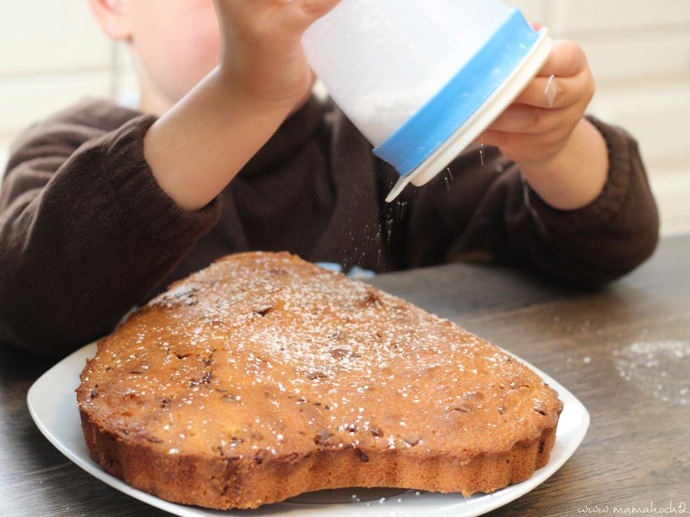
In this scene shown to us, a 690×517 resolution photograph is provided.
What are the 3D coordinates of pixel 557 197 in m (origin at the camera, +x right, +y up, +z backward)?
(0.24, 0.07, -0.95)

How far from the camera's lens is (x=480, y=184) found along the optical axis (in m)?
1.14

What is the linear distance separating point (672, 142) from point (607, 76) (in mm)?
305

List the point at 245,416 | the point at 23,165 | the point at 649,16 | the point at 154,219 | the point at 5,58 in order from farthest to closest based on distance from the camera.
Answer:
1. the point at 649,16
2. the point at 5,58
3. the point at 23,165
4. the point at 154,219
5. the point at 245,416

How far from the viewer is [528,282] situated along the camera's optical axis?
0.99 metres

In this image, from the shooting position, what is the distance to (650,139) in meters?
2.42

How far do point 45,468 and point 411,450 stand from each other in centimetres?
26

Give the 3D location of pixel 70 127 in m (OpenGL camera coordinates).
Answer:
(-0.33, 0.16, -1.01)

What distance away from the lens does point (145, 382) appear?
0.55 m

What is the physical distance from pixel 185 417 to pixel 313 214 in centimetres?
51

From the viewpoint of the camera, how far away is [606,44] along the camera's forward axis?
230cm

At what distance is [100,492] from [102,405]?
61mm

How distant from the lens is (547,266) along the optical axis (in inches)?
39.5

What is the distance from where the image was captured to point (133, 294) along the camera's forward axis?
2.50 ft

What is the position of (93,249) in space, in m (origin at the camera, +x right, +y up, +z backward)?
(-0.22, 0.01, -0.72)

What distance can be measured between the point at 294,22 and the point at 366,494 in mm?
304

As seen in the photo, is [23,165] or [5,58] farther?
[5,58]

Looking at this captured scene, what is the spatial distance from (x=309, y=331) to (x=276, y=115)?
0.17m

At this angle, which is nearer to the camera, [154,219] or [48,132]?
[154,219]

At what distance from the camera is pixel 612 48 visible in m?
2.30

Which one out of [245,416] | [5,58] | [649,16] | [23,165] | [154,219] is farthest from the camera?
[649,16]

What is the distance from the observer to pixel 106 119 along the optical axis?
1058 mm

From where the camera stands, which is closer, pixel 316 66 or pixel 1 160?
pixel 316 66
